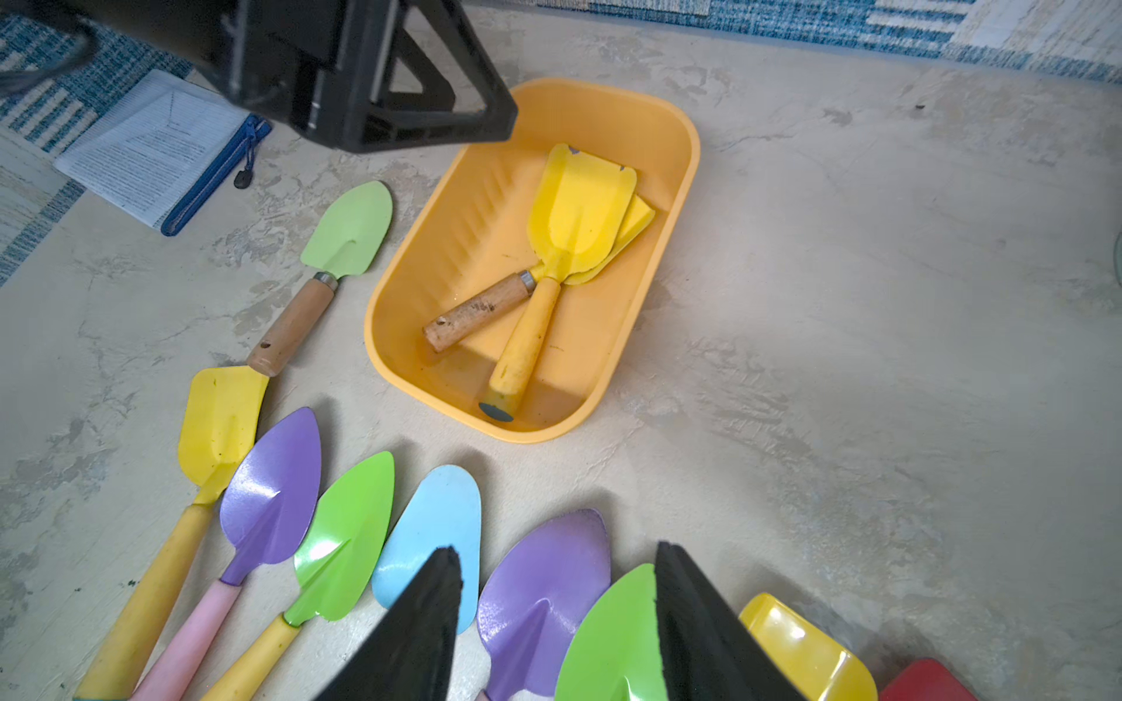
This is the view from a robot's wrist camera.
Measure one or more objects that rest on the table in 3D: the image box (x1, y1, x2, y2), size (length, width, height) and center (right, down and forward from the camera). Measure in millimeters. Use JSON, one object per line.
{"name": "yellow plastic object", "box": [178, 366, 269, 504], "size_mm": [95, 61, 15], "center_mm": [-270, 62, 310]}
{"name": "green trowel", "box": [247, 181, 393, 377], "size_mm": [191, 67, 31], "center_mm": [-216, -70, 345]}

